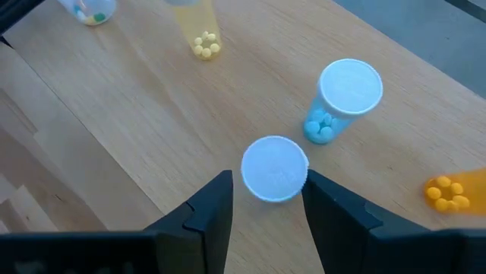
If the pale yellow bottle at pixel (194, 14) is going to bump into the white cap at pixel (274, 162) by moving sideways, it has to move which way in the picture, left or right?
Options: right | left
right
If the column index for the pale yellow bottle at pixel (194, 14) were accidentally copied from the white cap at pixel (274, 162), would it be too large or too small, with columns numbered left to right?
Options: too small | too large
too large
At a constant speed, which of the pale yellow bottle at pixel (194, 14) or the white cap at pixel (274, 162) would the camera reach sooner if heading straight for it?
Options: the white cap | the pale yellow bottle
the white cap
